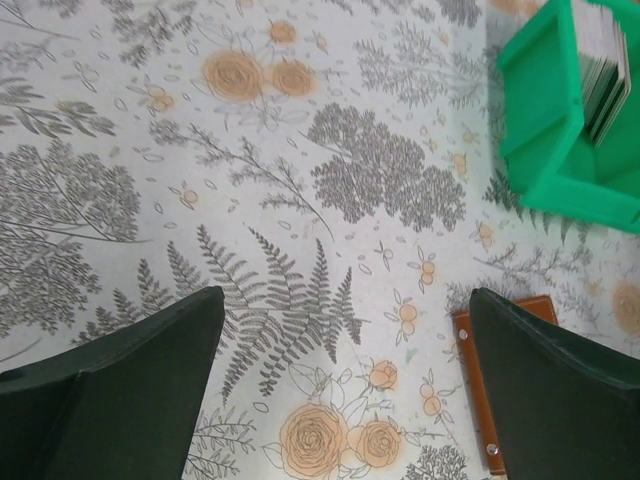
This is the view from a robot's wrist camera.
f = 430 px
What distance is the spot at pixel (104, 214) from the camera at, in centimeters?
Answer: 24.9 centimeters, roughly.
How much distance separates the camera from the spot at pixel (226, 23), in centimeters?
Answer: It's roughly 30.7 centimeters from the lens.
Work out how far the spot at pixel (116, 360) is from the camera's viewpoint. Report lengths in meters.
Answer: I'd say 0.088 meters.
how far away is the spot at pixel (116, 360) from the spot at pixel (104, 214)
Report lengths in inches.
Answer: Looks like 7.2 inches.
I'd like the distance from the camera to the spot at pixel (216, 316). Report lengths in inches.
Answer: The spot at pixel (216, 316) sits about 5.8 inches away.
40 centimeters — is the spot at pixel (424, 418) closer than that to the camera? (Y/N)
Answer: Y
